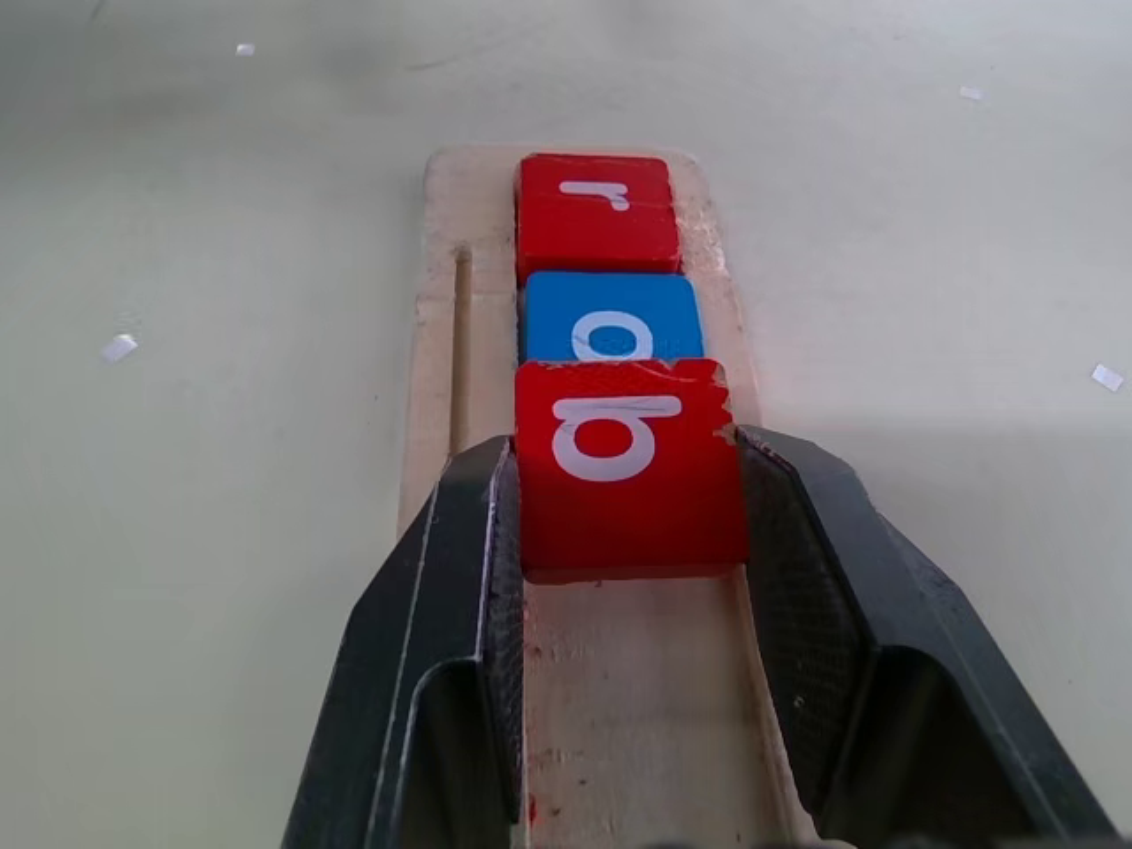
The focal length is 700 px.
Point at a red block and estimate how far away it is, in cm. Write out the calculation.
Location: (630, 487)
Opposite edges: (519, 474), (738, 466)
Span in the image = √((738 - 519)² + (474 - 466)²) = 219 px
Real span ≈ 3.0 cm
Depth = focal length · real span / span in the image = 700 · 3.0 / 219 = 9.6 cm
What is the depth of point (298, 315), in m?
0.131
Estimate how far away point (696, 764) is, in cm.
9.0
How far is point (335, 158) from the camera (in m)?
0.155
